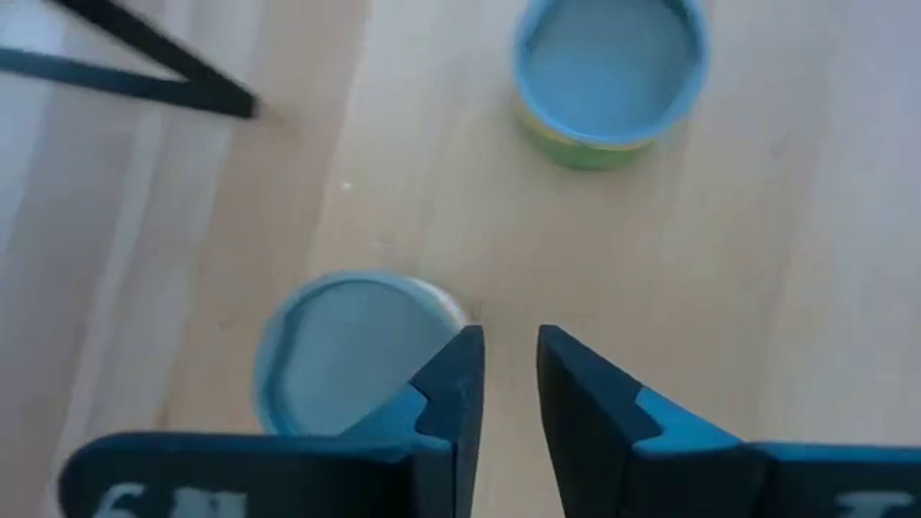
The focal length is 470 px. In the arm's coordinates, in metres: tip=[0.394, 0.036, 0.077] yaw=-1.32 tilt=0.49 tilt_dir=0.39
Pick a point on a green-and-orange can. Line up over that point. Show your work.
Green-and-orange can: pixel (587, 147)
Going straight down, the gripper lands at: (506, 337)
Gap right in the picture ≈ 0.030 m
Gap up in the picture ≈ 0.069 m
Picture right, in the arm's axes = (cos(yaw), sin(yaw)) = (cos(-1.32), sin(-1.32)) = (0.248, -0.969)
Picture up, in the arm's axes = (-sin(yaw), cos(yaw)) = (0.969, 0.248)
Move = gap right × picture right + gap up × picture up = 0.030 × (0.248, -0.969) + 0.069 × (0.969, 0.248) = (0.074, -0.012) m
Goal = tip + move = (0.394, 0.036) + (0.074, -0.012) = (0.468, 0.024) m
Distance to move = √(0.074² + (-0.012)²) = 0.075 m
Lined up before moving (within 0.02 m)? 0.075 ≥ 0.02, so no
